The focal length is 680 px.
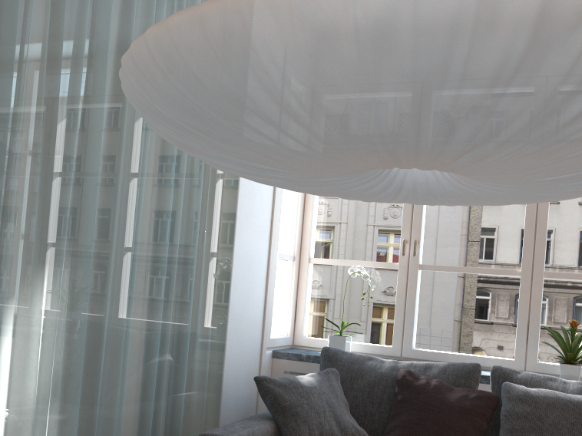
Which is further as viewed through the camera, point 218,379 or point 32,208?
point 218,379

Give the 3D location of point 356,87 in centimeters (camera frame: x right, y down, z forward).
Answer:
(11, -22, 118)

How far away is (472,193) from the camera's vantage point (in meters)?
1.81

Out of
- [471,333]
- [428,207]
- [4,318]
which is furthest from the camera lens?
[428,207]

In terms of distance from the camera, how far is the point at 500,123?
1220 millimetres

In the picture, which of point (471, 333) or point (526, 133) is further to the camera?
point (471, 333)

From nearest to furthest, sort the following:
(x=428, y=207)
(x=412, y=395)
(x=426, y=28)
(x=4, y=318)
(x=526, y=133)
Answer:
1. (x=426, y=28)
2. (x=526, y=133)
3. (x=4, y=318)
4. (x=412, y=395)
5. (x=428, y=207)

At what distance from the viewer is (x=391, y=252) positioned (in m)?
62.0

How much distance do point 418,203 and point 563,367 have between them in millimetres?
1958

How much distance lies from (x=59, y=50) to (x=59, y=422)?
4.00 feet

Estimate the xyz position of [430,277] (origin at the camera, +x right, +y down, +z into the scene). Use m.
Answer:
(12.27, 5.26, 59.97)

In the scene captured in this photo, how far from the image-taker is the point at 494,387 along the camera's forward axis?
3.23 m

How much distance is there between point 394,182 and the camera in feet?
6.08

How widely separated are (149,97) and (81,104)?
3.00ft

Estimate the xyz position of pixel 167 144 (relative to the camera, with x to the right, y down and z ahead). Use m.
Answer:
(-0.51, -0.30, 2.82)

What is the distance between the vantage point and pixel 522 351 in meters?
3.75

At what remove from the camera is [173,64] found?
1.31 m

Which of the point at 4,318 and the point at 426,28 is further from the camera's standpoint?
the point at 4,318

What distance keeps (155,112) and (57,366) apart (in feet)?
3.59

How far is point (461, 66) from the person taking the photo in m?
1.10

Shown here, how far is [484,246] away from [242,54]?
60.4m

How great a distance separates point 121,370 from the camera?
2.54m

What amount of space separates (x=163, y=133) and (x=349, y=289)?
62.1 m
